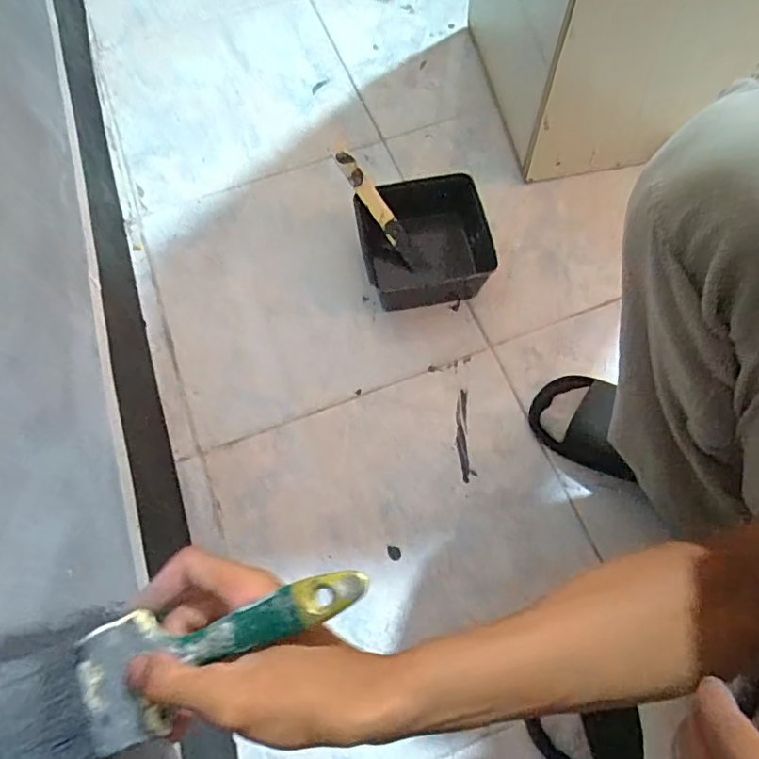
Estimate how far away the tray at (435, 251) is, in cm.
72.1
